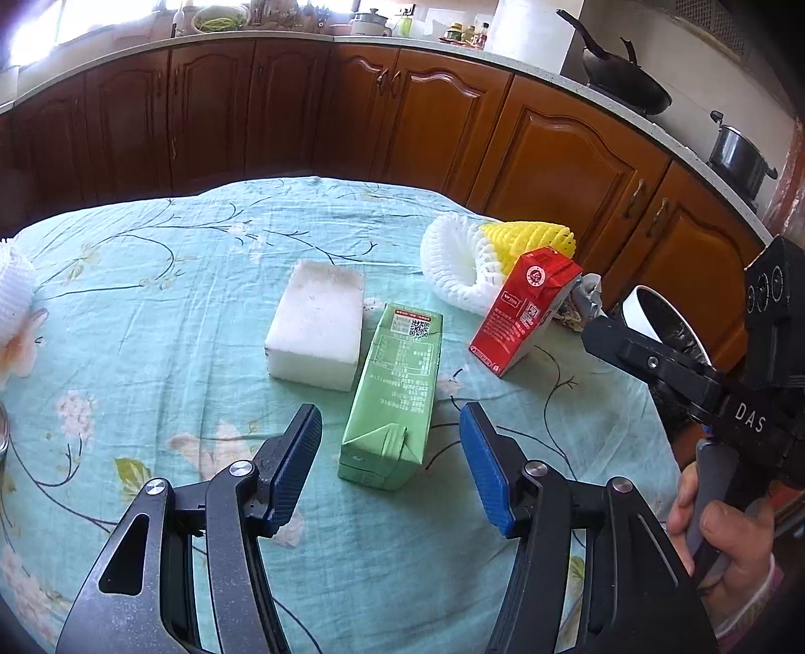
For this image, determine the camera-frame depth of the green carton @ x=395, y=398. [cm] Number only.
12.7
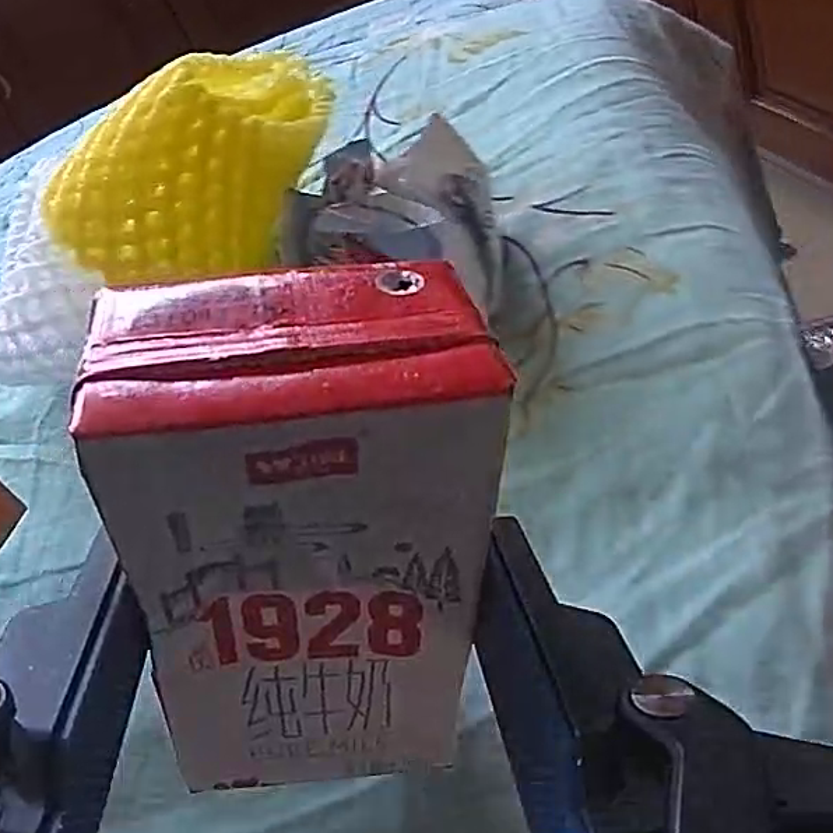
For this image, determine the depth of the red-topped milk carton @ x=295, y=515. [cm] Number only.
9.8
